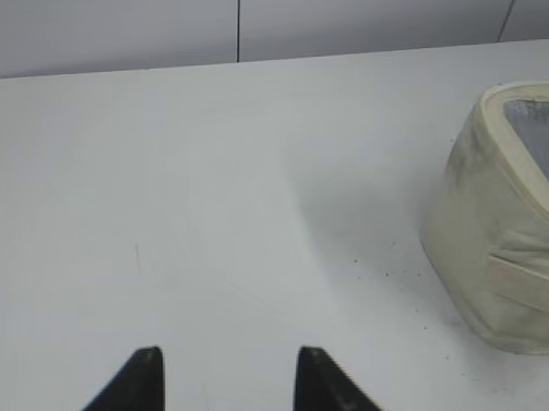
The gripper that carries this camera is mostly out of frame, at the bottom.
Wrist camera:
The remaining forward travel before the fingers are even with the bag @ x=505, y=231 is 8.6 in.
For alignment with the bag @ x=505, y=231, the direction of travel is right.
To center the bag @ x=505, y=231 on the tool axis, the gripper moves 6.9 in right and 1.5 in down.
